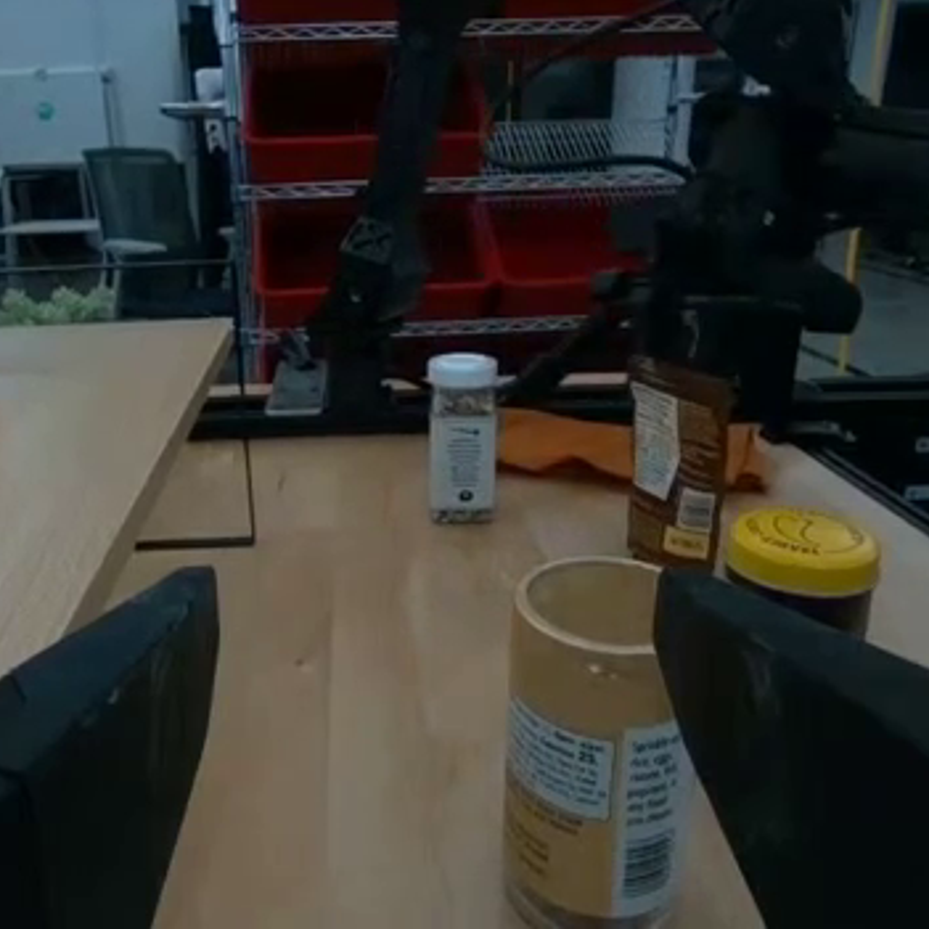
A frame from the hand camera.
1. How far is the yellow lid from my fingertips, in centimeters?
around 22.9 cm
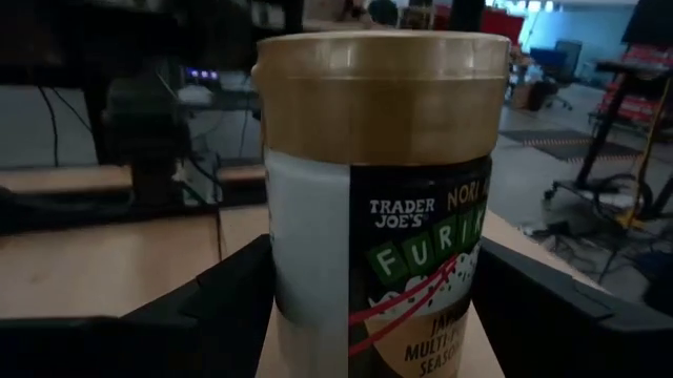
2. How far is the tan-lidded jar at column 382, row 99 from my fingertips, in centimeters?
around 5.6 cm
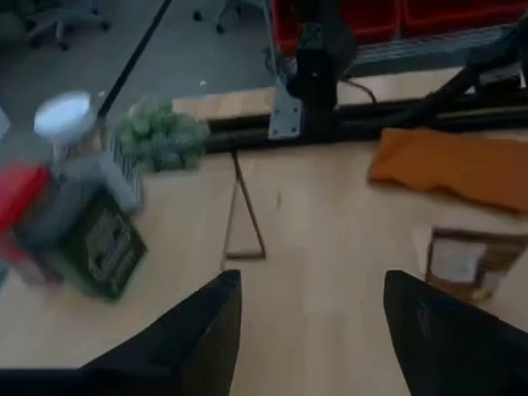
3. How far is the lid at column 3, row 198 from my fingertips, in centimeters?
around 27.1 cm
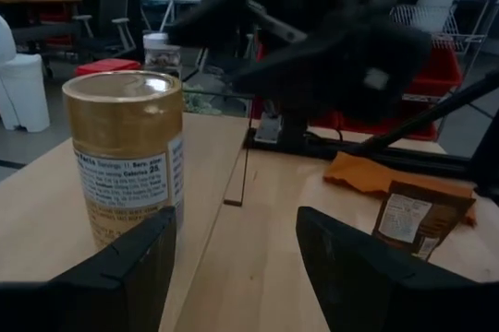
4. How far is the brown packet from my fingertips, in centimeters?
around 32.8 cm
